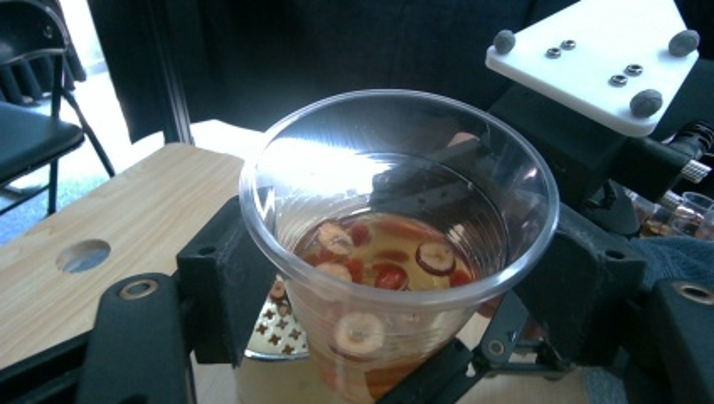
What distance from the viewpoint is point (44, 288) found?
13.86 inches

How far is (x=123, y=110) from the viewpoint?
4.184ft

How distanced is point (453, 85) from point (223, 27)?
2.792ft

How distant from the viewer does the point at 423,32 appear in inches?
44.60

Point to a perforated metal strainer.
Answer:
(282,329)

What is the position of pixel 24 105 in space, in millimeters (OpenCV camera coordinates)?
(-1634, -478, 1783)

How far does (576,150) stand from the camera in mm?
131

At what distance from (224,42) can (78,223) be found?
112.4cm

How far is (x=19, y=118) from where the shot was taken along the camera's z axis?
91.1 cm

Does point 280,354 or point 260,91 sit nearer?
point 280,354

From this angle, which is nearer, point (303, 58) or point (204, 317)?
point (204, 317)

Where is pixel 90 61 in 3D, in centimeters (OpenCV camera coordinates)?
(-160.5, -84.8, 217.8)

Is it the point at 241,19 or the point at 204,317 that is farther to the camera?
the point at 241,19

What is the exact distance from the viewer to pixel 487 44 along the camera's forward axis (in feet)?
3.587

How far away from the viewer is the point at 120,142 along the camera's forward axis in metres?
1.646

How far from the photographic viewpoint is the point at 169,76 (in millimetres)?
1300

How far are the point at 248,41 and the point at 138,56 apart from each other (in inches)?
14.47

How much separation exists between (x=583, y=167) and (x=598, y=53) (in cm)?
4.3
